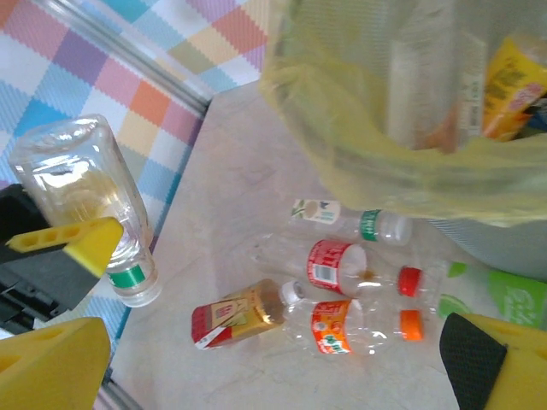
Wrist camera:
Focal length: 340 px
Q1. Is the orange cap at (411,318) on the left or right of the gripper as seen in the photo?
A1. right

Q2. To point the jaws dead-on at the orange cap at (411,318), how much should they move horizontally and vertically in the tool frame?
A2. 5.6 inches to the right, 7.1 inches down.

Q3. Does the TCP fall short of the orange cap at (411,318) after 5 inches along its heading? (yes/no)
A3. Yes.

